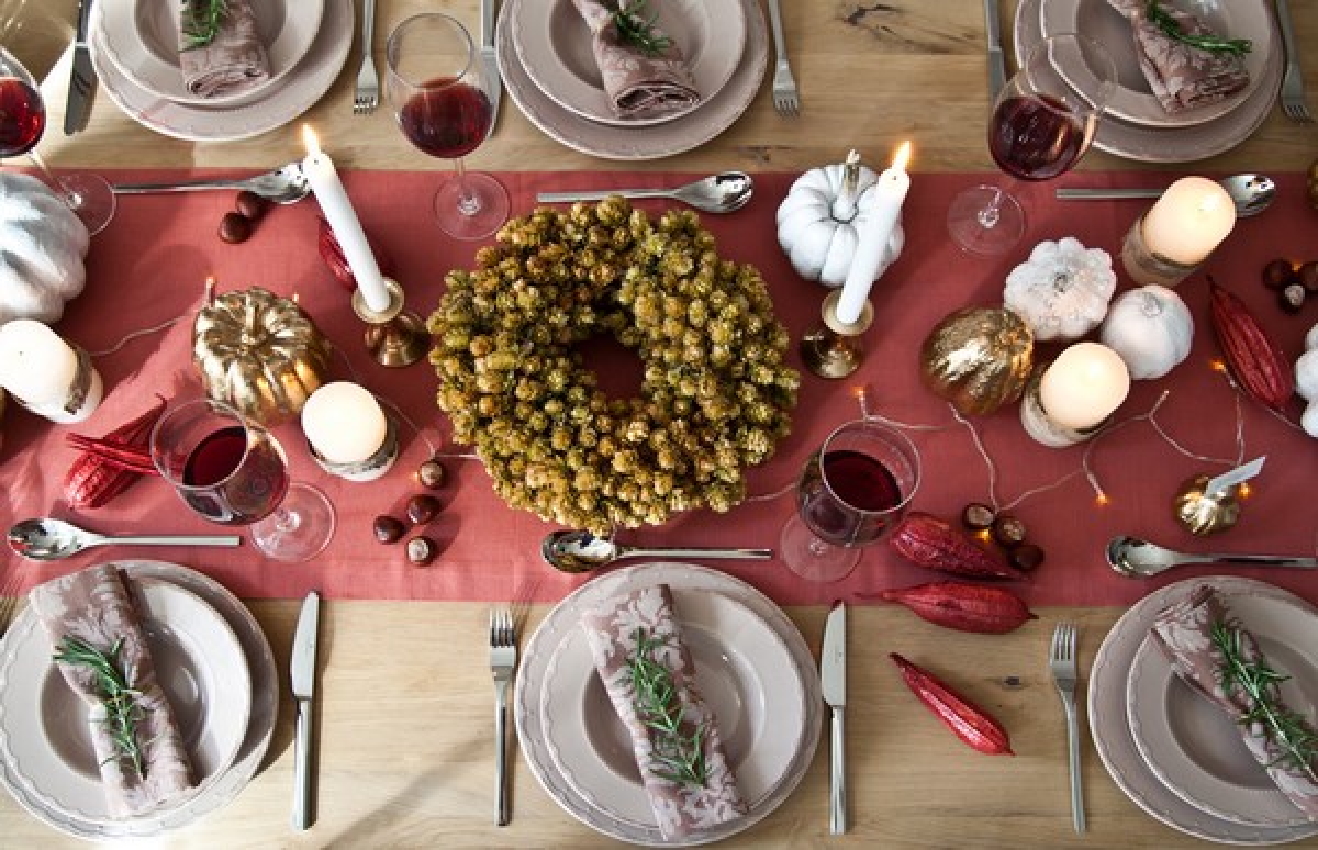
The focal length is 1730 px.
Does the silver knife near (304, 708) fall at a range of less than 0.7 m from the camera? No
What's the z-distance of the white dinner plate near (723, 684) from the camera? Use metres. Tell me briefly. About 1.53 m from the camera.
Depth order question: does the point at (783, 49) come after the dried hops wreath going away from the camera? Yes
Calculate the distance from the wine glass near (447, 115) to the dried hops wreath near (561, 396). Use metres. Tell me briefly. They're about 0.29 m apart.
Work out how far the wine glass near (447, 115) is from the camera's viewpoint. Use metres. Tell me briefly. Approximately 1.59 m.
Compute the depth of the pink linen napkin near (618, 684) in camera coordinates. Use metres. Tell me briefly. Close to 1.48 m.
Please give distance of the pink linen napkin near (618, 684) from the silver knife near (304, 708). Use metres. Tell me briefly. They're about 0.28 m apart.
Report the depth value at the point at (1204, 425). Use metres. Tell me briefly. Roughly 1.65 m from the viewpoint.
